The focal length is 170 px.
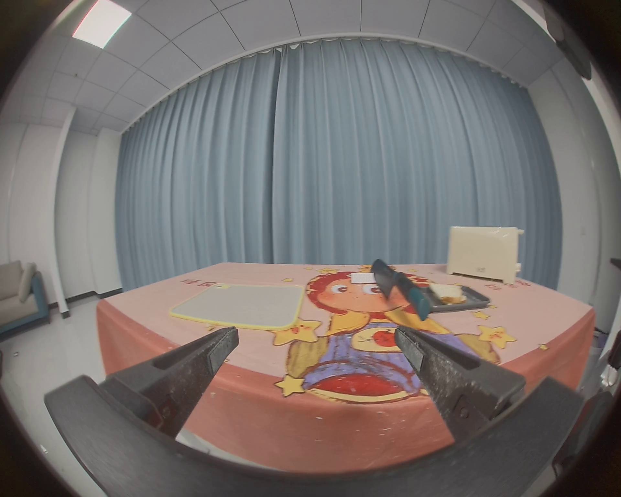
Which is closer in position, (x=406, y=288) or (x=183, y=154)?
(x=406, y=288)

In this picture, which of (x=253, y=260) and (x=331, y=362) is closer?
(x=331, y=362)

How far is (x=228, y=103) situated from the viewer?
3.968 feet

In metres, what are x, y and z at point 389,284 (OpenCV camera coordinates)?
(0.162, 0.074, 0.323)

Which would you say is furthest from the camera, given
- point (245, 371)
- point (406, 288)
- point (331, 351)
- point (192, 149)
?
point (192, 149)

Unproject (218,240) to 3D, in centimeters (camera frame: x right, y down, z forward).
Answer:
(-82.7, -7.0, 140.4)

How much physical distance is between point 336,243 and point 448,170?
3.395ft

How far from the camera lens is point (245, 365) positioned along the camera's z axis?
0.526ft

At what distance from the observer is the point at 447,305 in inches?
9.60

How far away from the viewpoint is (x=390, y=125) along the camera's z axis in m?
1.010

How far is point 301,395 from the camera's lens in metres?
0.124

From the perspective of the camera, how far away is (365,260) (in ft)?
3.791

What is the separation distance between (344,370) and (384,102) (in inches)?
64.10

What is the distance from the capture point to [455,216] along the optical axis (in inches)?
39.13

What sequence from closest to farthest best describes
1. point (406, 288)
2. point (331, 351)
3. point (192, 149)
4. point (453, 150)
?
point (331, 351), point (406, 288), point (453, 150), point (192, 149)

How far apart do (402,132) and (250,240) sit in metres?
1.438

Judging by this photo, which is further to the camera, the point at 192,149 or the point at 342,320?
the point at 192,149

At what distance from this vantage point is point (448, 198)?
39.08 inches

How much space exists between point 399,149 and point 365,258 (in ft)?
2.713

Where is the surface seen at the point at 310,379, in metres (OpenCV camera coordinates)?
(0.000, 0.133, 0.144)

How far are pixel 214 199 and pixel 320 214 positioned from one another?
38.16 inches

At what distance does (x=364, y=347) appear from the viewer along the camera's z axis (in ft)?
0.616

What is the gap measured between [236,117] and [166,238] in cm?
147.0
